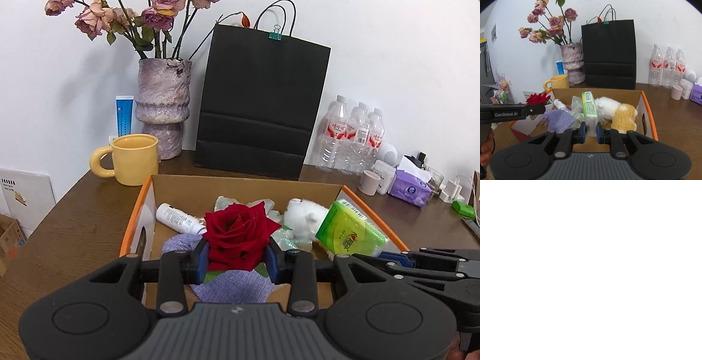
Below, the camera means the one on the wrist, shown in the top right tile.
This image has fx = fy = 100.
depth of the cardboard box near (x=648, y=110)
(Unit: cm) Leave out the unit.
20.2

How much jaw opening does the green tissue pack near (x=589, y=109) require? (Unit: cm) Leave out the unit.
1.6

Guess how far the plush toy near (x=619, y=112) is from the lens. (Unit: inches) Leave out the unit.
9.4

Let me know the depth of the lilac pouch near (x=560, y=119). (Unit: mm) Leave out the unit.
254

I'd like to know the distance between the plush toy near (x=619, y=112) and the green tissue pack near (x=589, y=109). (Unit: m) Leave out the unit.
0.124

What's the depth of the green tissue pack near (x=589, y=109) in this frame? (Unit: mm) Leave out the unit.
135

